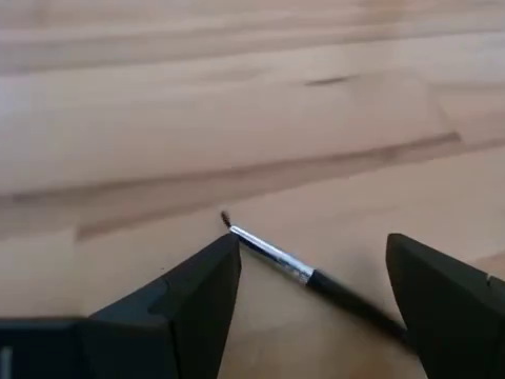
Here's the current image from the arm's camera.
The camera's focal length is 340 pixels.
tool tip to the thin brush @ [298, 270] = 0.8 cm.
